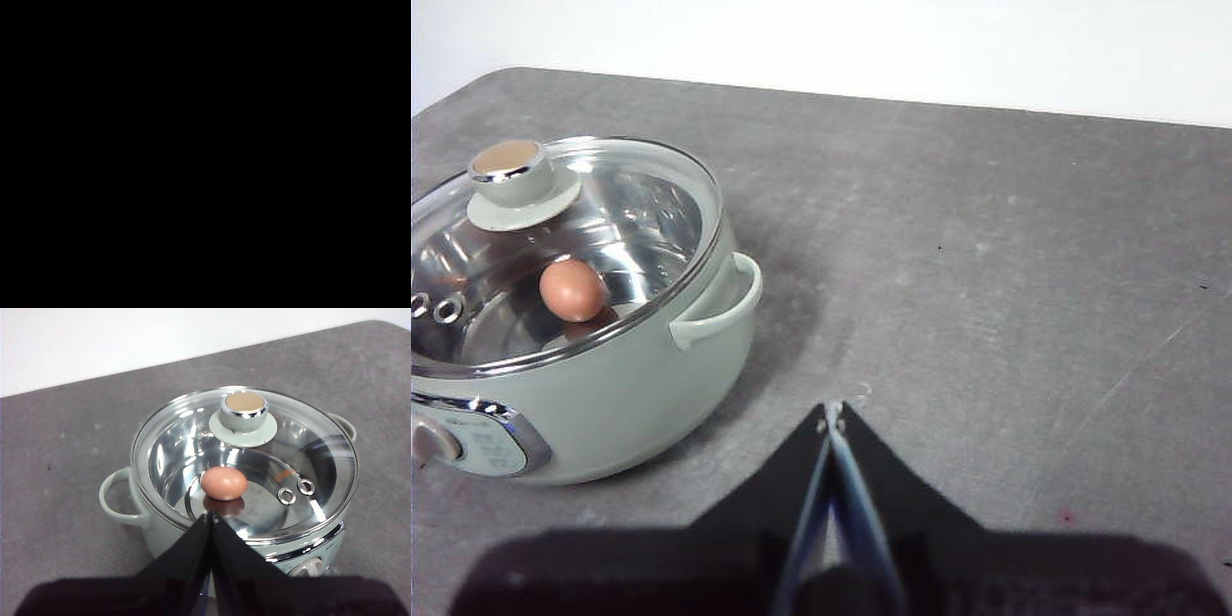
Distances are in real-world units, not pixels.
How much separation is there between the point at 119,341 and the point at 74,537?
47.2 centimetres

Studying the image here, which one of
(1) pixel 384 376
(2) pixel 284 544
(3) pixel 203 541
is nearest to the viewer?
(3) pixel 203 541

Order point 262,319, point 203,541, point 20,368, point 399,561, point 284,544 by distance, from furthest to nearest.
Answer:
point 262,319
point 20,368
point 399,561
point 284,544
point 203,541

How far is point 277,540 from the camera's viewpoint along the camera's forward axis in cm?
23.9

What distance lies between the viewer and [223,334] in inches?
30.67

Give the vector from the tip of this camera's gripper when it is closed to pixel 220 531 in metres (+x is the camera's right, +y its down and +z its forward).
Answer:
(0.004, -0.001, -0.024)

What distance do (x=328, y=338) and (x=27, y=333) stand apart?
769mm

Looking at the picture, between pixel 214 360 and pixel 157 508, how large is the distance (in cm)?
59.5

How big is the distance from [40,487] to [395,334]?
3.361 feet

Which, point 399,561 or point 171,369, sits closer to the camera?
point 399,561

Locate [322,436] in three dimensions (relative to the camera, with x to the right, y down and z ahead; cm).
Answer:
(13.5, -3.2, 35.0)

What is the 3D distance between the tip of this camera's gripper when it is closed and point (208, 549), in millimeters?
20

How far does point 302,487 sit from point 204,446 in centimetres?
15.4

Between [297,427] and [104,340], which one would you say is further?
[104,340]

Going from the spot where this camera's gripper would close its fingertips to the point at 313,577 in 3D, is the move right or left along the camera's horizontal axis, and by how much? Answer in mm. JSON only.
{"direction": "right", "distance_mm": 20}

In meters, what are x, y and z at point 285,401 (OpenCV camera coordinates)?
(0.098, -0.080, 0.380)

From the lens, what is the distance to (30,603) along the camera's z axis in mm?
52

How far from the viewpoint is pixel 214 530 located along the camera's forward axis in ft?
0.361

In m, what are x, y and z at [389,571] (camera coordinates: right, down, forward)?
(0.220, 0.134, 0.359)

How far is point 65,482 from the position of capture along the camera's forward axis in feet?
1.537

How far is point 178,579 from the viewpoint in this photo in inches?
2.88

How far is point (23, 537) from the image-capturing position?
0.396m

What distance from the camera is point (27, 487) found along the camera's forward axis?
0.461m

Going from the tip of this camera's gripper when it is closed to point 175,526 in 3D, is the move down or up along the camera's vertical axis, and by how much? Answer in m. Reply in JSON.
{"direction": "down", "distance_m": 0.028}

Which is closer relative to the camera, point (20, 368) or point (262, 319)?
point (20, 368)

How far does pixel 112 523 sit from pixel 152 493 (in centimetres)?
17.0

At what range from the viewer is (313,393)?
64.6 centimetres
